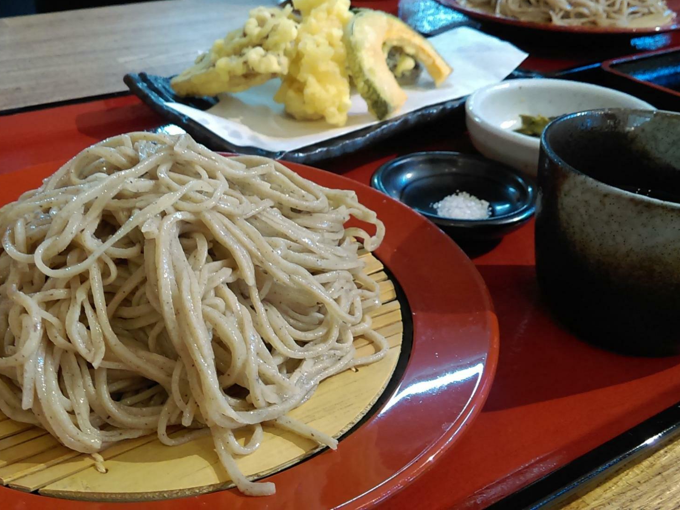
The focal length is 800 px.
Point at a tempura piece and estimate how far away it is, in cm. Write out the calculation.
Position in the image: (243, 55)
Edges: (178, 94), (296, 22)
Size in the image = sqrt((296 - 178)^2 + (94 - 22)^2) = 138 px
Physical size: about 7.7 cm
Depth = focal length * physical size / size in the image = 800 * 7.7 / 138 = 44.6 cm
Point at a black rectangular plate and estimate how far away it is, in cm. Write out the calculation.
Position in the image: (305, 153)
Edges: (130, 89), (459, 112)
Size in the image = sqrt((459 - 130)^2 + (112 - 89)^2) = 330 px
Physical size: about 17.8 cm
Depth = focal length * physical size / size in the image = 800 * 17.8 / 330 = 43.2 cm
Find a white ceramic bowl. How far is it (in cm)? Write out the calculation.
Position in the image: (531, 101)
Edges: (468, 130), (650, 104)
Size in the image = sqrt((650 - 468)^2 + (130 - 104)^2) = 184 px
Physical size: about 10.1 cm
Depth = focal length * physical size / size in the image = 800 * 10.1 / 184 = 43.9 cm
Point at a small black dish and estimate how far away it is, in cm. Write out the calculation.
Position in the image: (460, 177)
Edges: (376, 171), (532, 208)
Size in the image = sqrt((532 - 376)^2 + (208 - 171)^2) = 160 px
Physical size: about 7.8 cm
Depth = focal length * physical size / size in the image = 800 * 7.8 / 160 = 39.0 cm
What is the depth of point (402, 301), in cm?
30.5
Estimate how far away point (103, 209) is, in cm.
28.1
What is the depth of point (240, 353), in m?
0.27
